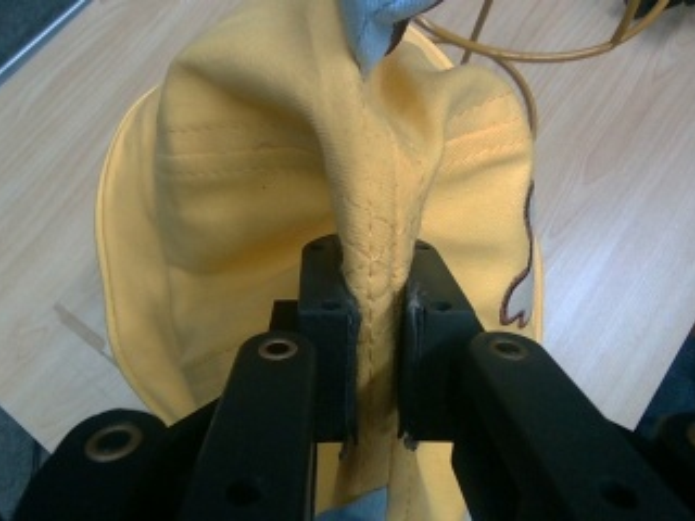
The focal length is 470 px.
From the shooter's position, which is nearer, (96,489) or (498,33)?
(96,489)

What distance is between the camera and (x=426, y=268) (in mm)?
97

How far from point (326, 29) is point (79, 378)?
356 millimetres

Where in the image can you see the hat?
(296,153)

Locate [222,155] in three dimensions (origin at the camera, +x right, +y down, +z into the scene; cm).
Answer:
(-3.5, -3.0, 13.1)

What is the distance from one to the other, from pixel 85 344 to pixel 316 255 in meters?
0.330

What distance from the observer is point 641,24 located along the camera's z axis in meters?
0.446

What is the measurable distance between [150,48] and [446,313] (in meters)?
0.456

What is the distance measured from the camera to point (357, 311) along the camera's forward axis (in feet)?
0.282

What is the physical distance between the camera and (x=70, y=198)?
1.278 ft

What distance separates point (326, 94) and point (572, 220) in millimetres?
368

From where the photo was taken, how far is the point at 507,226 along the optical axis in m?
0.141

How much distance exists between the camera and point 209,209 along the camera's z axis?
0.143 meters

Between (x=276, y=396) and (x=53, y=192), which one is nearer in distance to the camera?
(x=276, y=396)

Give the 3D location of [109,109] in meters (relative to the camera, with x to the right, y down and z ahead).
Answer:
(-0.216, -0.137, 0.414)

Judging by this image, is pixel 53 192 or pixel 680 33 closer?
pixel 53 192

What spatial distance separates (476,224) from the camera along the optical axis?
0.138 metres

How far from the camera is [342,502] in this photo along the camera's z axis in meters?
0.091
